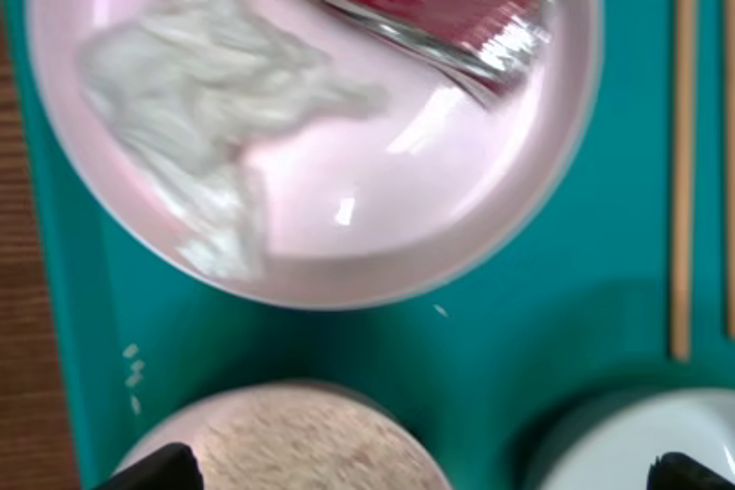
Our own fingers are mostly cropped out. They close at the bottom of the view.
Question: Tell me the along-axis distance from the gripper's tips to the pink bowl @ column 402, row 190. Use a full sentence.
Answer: Only counting the approach direction, the pink bowl @ column 402, row 190 is forward of the fingertip plane by 136 millimeters.

